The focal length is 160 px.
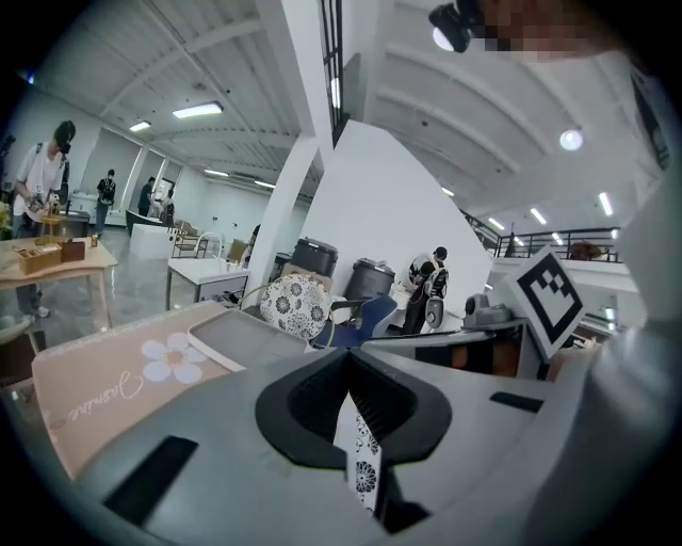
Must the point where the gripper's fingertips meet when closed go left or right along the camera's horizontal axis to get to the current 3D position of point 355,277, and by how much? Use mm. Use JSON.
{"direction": "right", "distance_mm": 150}

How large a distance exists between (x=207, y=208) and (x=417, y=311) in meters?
7.54

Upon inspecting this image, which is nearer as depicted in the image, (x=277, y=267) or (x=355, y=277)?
(x=355, y=277)

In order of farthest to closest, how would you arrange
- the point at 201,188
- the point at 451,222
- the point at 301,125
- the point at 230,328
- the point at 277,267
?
the point at 201,188, the point at 277,267, the point at 451,222, the point at 301,125, the point at 230,328

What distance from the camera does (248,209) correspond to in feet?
16.33

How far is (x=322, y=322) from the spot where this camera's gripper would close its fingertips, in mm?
782

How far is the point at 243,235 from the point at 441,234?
19.095ft

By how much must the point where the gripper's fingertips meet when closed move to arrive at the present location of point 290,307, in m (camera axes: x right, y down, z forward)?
(-0.316, 0.158, 0.785)

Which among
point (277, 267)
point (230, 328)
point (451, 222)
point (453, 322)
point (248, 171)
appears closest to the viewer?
point (230, 328)

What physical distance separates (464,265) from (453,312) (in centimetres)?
106.6

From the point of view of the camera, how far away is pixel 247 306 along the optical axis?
2.02m

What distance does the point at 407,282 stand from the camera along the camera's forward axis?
2.72 meters

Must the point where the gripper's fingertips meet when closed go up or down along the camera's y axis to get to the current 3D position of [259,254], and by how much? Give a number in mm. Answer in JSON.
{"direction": "up", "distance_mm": 253}

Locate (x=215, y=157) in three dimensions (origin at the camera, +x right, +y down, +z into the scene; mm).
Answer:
(-3747, -3349, 3386)

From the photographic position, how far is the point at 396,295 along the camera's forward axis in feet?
7.74

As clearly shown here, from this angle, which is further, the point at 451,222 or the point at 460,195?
the point at 460,195

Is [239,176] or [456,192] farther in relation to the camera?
[456,192]

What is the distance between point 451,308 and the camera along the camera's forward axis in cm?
278.2

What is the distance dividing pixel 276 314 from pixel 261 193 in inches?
221.31

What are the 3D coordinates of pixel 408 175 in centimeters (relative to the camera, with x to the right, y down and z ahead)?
(118.9, -175.1, 257.1)

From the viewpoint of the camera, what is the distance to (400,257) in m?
2.69

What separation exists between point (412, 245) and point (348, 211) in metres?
1.26

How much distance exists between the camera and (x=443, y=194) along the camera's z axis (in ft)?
8.57

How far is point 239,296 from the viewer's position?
2025mm

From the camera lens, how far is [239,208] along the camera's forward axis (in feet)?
16.25

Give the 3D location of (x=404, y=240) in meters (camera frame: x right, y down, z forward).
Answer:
(1.055, -0.533, 2.665)

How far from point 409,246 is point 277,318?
2.48 metres
